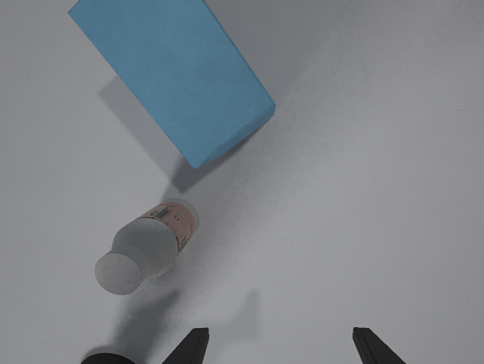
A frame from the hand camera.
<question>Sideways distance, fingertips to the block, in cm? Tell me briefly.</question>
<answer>That's 5.5 cm left.</answer>
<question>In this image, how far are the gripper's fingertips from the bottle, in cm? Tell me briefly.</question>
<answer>The bottle is 11.5 cm away.</answer>
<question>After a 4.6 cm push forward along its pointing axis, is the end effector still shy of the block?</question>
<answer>Yes.</answer>
